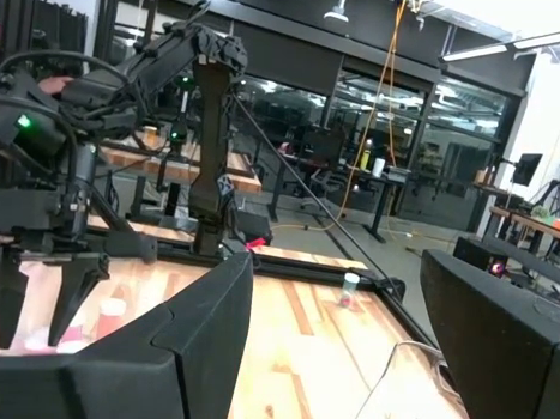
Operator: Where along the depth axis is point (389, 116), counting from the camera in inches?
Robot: ~189.1 inches.
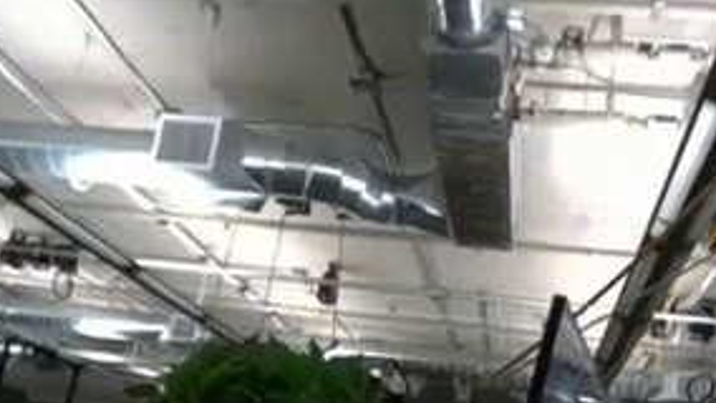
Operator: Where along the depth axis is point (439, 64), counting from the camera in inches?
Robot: ~95.8 inches.
